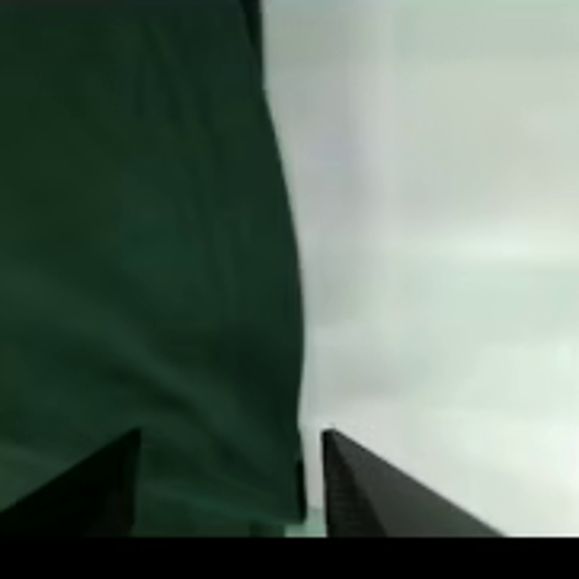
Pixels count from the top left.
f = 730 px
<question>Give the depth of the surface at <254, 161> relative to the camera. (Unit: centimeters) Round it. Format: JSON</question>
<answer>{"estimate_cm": 17}</answer>
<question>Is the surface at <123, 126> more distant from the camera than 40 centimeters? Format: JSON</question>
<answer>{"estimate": false}</answer>
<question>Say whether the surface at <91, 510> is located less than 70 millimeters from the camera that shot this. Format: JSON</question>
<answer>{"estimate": false}</answer>
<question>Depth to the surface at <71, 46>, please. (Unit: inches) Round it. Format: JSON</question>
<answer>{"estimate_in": 6}</answer>
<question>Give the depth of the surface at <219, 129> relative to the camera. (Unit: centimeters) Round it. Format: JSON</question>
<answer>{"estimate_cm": 16}</answer>
